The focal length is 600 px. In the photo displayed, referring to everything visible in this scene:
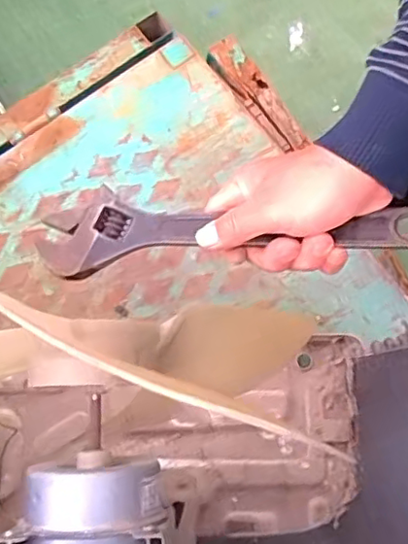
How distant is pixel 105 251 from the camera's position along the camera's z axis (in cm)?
45.5

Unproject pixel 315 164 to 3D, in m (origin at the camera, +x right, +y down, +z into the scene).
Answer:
(0.072, -0.070, 0.384)

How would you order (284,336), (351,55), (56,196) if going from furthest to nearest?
(351,55)
(56,196)
(284,336)

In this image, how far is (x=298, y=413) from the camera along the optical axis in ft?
2.348

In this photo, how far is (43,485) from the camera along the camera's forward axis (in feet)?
1.347

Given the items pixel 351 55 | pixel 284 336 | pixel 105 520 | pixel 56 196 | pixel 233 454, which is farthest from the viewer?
pixel 351 55

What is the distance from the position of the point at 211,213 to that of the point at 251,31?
1.197 metres

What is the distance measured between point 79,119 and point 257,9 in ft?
2.947

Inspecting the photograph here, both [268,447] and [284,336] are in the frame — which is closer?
[284,336]

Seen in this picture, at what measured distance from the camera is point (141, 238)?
1.488 feet

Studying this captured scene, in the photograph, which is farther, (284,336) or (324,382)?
(324,382)

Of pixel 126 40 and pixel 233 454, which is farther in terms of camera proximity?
pixel 126 40

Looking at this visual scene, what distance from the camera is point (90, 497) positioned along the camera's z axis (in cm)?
40.5

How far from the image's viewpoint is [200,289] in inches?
30.02

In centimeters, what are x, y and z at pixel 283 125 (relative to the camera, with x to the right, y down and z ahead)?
(11.1, -20.5, 82.8)

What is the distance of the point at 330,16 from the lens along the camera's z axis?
147.2 cm

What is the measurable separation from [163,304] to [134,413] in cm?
13.6

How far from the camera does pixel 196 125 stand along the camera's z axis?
0.806 metres

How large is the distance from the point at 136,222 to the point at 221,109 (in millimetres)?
410

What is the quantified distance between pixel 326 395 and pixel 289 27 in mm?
1075

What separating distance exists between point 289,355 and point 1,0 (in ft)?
4.425

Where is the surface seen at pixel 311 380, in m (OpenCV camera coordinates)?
(0.128, 0.128, 0.724)

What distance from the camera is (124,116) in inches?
31.79
